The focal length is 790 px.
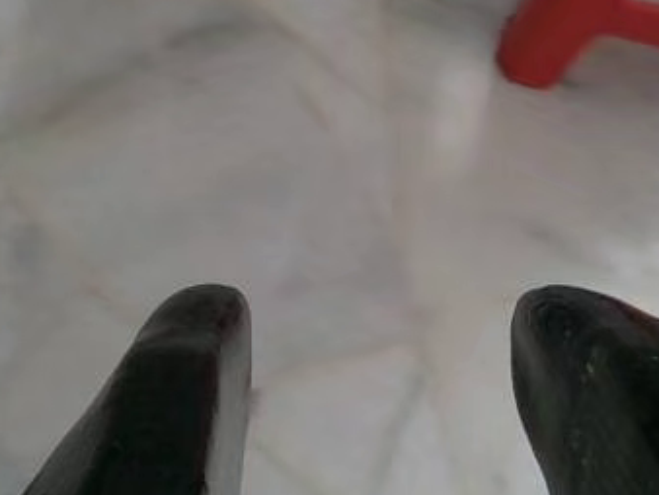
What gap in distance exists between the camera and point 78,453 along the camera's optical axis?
0.204 feet

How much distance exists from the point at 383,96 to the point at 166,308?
71.8cm

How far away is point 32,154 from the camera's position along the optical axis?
754mm

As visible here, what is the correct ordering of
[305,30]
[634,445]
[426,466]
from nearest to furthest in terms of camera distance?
[634,445]
[426,466]
[305,30]

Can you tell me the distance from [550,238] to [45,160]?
0.493 metres

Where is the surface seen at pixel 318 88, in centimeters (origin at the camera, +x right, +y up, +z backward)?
(-1.3, 15.9, -79.0)

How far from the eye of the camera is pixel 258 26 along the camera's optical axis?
2.651ft

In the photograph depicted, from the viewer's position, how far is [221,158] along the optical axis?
0.762 metres

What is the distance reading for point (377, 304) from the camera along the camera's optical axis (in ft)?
2.331

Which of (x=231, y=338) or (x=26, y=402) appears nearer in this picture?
(x=231, y=338)

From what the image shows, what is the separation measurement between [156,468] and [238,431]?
0.023 meters

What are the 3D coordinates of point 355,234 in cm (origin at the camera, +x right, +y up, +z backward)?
(2.2, 1.2, -73.3)

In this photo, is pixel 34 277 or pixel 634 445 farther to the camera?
pixel 34 277

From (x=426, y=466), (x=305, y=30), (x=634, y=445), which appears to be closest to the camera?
(x=634, y=445)

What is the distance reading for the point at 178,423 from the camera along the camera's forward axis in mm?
64

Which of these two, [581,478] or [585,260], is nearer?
[581,478]

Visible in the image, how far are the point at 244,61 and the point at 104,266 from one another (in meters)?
0.255

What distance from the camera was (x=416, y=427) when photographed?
67.7 centimetres

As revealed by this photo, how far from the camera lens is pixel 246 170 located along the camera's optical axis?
0.757 metres

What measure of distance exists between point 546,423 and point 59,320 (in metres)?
0.660

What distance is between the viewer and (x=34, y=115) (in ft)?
2.526

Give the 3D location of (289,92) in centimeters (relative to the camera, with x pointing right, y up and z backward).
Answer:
(-4.2, 15.5, -78.8)

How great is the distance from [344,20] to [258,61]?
3.89 inches
